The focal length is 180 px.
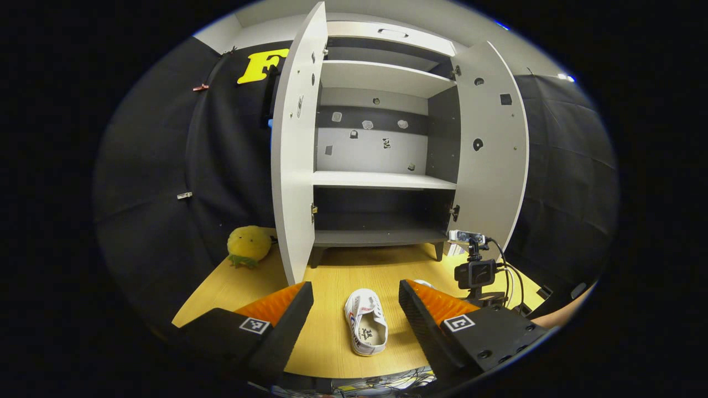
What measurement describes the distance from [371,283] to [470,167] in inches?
19.18

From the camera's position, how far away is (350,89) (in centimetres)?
64.0

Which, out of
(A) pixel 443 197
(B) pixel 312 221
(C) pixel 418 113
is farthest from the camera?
(C) pixel 418 113

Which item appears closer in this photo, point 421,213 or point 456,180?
point 456,180

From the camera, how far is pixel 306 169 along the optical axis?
0.386 metres

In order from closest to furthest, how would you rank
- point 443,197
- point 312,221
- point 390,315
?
point 390,315
point 312,221
point 443,197

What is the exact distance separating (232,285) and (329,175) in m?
0.514

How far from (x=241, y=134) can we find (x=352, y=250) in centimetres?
82.3

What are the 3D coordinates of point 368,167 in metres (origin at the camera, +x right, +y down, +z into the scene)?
(0.065, -0.160, 0.744)

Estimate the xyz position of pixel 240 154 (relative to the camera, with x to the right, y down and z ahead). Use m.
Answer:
(-0.569, -0.265, 0.737)

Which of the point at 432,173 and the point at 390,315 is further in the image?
the point at 432,173

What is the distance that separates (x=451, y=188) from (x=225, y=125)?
1.080 metres

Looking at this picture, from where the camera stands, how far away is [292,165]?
0.887 ft

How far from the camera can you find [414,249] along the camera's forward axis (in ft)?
2.173

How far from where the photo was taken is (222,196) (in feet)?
2.534

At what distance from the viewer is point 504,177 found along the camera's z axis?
0.295 metres

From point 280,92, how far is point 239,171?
0.747m

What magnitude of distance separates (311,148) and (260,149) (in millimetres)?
495

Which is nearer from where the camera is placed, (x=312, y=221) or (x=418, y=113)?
(x=312, y=221)

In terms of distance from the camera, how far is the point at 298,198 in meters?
0.326

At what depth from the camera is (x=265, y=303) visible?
9.7 centimetres

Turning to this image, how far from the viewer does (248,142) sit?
2.388 ft

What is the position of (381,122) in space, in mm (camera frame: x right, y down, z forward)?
(125, -379, 687)
